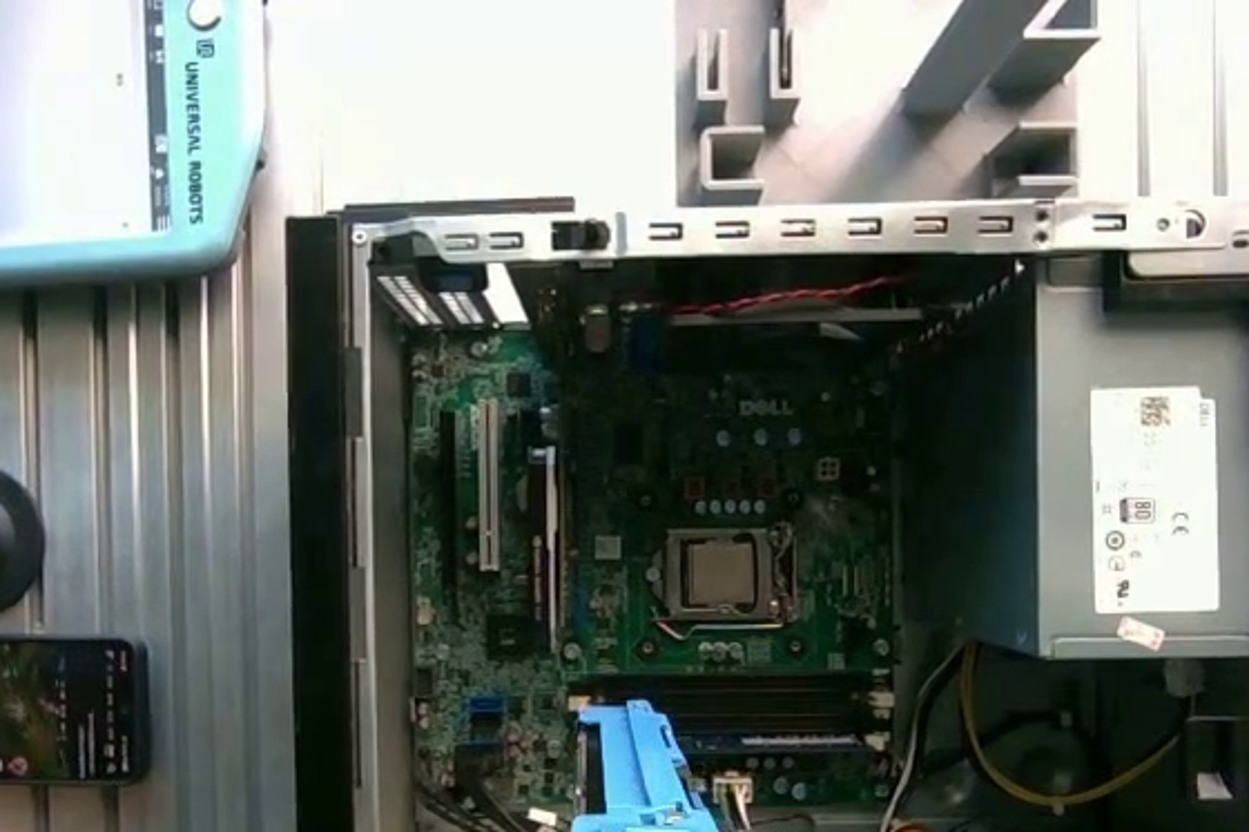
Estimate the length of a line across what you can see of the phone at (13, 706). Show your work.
Physical size ≈ 7.6 cm
Endpoints: (13, 639), (13, 781)
Apparent size = 781 - 639 = 142 px
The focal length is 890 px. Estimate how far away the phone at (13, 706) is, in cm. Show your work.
Depth = focal length × physical size / apparent size = 890 × 7.6 / 142 = 47.6 cm
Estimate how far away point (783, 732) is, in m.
0.443
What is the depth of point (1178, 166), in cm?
45.5
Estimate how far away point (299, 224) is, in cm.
29.6
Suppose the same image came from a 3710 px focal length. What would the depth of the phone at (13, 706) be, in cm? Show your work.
Depth = focal length × physical size / apparent size = 3710 × 7.6 / 142 = 198.6 cm
